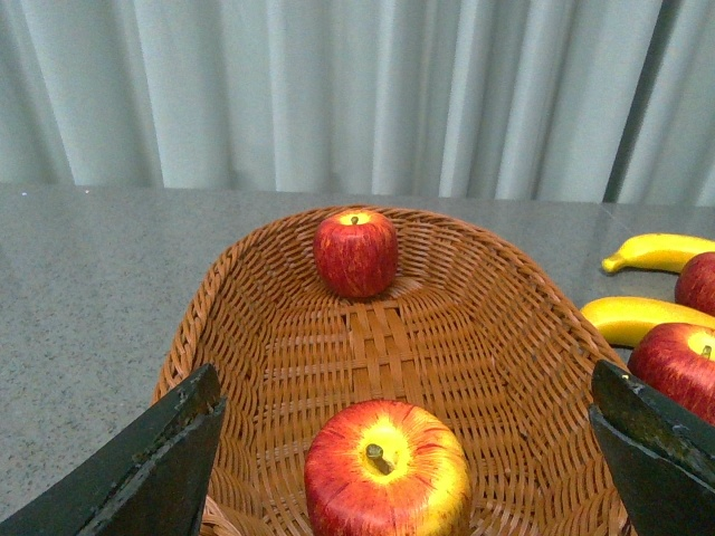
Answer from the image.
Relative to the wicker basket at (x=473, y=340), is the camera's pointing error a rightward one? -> no
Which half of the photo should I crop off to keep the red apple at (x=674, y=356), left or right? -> left
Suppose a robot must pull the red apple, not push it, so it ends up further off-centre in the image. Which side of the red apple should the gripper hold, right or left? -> right
